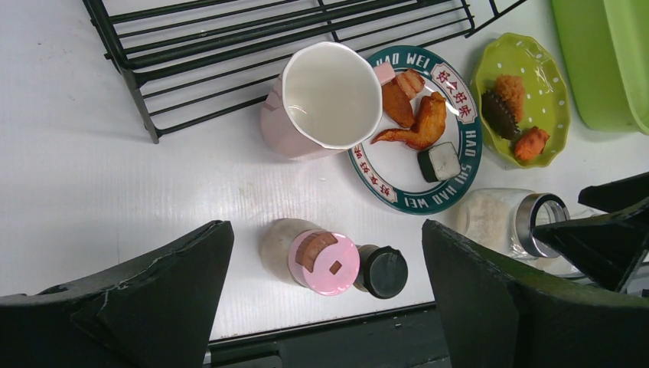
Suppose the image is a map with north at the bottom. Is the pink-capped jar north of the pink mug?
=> Yes
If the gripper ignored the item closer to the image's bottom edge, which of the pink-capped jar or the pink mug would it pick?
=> The pink mug
